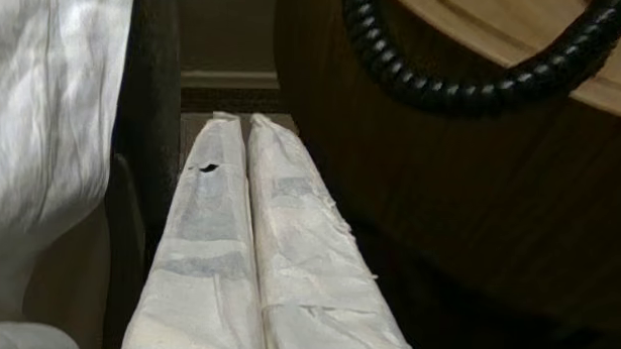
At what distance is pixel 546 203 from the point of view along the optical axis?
309 millimetres

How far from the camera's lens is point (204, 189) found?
0.357ft

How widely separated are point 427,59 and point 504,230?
10.0cm

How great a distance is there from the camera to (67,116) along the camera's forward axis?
0.268m

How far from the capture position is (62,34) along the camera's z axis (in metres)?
0.278

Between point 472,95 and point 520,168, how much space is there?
0.062 m

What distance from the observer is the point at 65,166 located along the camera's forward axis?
0.258 metres

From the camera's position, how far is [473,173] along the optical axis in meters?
0.318

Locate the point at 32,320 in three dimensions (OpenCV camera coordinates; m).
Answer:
(-0.132, 0.071, 0.300)

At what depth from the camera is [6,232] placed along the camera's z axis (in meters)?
0.225

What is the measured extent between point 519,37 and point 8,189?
20.5 cm

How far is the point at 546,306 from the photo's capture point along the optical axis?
0.374 meters

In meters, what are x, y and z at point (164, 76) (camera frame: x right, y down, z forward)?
(-0.119, -0.081, 0.531)

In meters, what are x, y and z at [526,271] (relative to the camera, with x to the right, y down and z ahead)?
(0.105, 0.048, 0.355)

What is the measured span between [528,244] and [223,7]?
0.584 m

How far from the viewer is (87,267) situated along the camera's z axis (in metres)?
0.391

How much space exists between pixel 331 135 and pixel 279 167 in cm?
26.8
